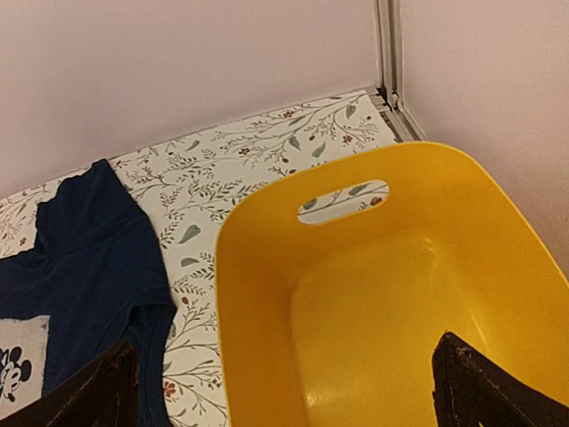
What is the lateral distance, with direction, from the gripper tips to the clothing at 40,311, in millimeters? Left 317 mm.
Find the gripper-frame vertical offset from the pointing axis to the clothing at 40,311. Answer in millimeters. Down 218 mm.
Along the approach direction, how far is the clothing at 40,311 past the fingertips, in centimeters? 19.2 cm.
